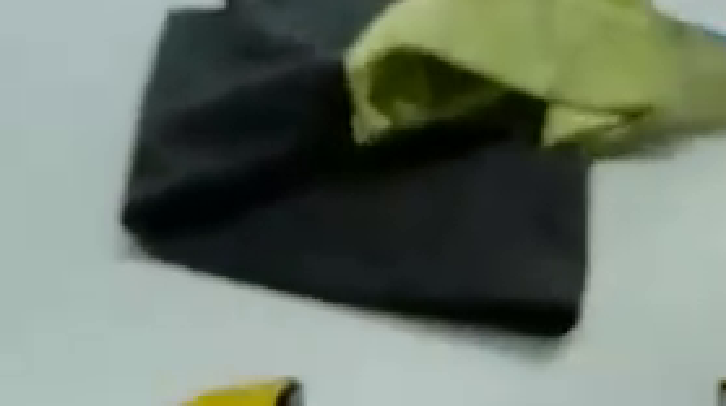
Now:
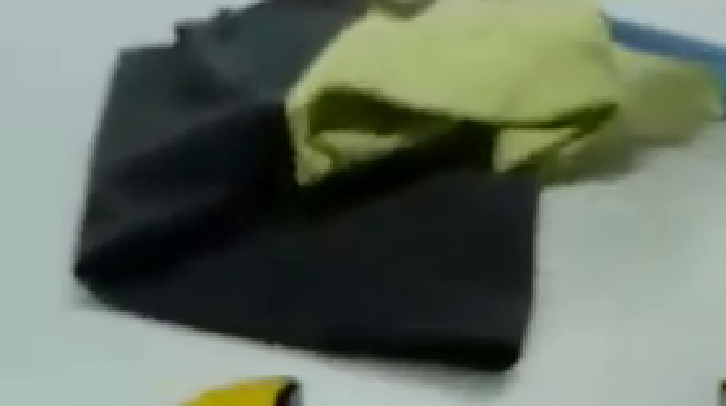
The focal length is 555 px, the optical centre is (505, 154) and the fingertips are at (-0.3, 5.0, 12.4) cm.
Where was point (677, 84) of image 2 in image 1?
[716, 75]
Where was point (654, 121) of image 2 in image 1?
[695, 109]
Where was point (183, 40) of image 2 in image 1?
[233, 4]
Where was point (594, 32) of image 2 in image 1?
[641, 17]
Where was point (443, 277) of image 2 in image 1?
[500, 242]
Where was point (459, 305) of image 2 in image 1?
[515, 270]
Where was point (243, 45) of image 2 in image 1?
[294, 12]
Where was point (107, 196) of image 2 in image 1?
[157, 148]
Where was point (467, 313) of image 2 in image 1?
[524, 278]
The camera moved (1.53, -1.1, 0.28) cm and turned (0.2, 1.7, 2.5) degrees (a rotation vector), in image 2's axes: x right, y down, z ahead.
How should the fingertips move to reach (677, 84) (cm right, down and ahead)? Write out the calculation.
Same point in image 1: (716, 75)
Lens distortion: too large to triangulate
Estimated depth ≈ 34.0 cm
Right of the camera ≈ 11.0 cm
Down from the camera ≈ -4.5 cm
From the fingertips = (right, down, depth) − fingertips = (11.0, -4.5, 34.0) − (-0.3, 5.0, 12.4) = (11.3, -9.5, 21.6) cm
Between the fingers? no
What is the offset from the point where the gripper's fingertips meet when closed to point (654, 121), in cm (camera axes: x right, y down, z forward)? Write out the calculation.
Same point in image 1: (695, 109)
Lens distortion: too large to triangulate
Estimated depth ≈ 32.2 cm
Right of the camera ≈ 8.9 cm
Down from the camera ≈ -2.0 cm
From the fingertips = (right, down, depth) − fingertips = (8.9, -2.0, 32.2) − (-0.3, 5.0, 12.4) = (9.2, -7.0, 19.8) cm
Between the fingers? no
